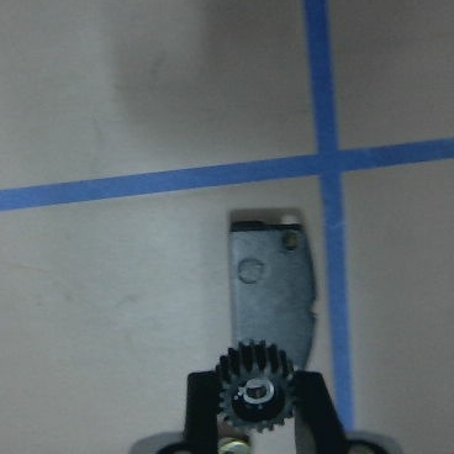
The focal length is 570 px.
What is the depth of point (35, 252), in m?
0.273
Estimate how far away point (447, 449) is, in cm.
33.2
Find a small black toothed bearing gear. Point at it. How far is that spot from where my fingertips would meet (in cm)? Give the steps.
Where the fingertips would meet: at (254, 407), depth: about 16.0 cm
Small black toothed bearing gear: at (254, 373), depth: about 15.2 cm
Ahead = object depth - fingertip depth = 15.2 - 16.0 = -0.8 cm
Right of the fingertips: about -0.1 cm
Down from the fingertips: about -1.2 cm
Straight-line distance = sqrt(ahead^2 + right^2 + down^2) = sqrt((-0.8)^2 + (-0.1)^2 + (-1.2)^2) = 1.4 cm
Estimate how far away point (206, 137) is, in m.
0.254
